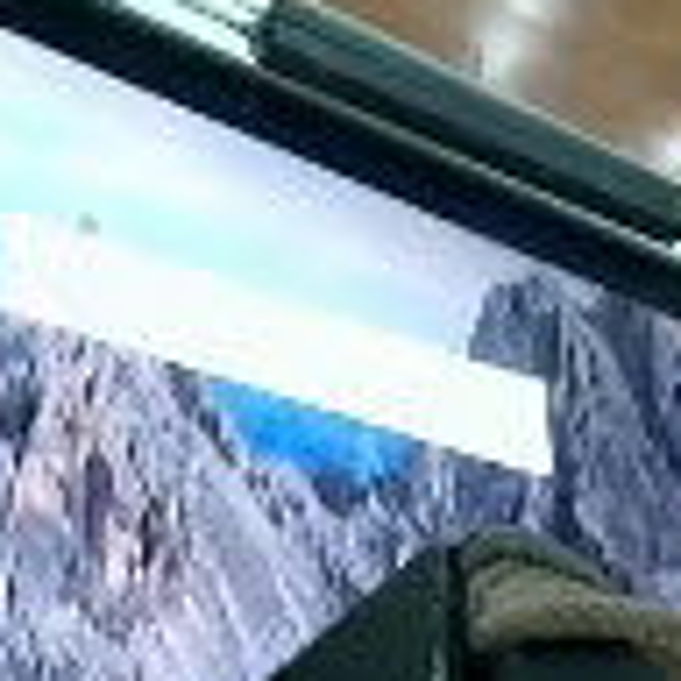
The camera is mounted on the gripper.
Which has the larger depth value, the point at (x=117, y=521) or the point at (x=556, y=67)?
the point at (x=556, y=67)
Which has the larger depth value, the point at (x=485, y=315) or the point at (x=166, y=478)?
the point at (x=485, y=315)
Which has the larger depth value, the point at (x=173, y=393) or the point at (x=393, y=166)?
the point at (x=393, y=166)
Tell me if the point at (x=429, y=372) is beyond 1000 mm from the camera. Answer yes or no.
no
